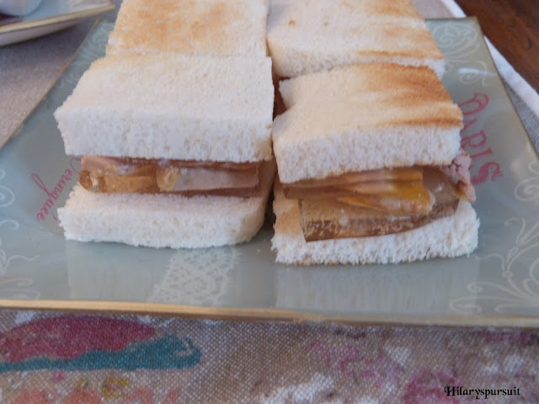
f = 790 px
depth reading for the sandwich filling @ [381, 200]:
8.2 inches
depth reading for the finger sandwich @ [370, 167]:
8.2 inches
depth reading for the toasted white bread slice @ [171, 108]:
8.3 inches
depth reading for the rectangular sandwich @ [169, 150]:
8.4 inches
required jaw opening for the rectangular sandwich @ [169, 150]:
2.2 inches
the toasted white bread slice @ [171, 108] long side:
2.3 inches
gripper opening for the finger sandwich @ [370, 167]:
2.3 inches
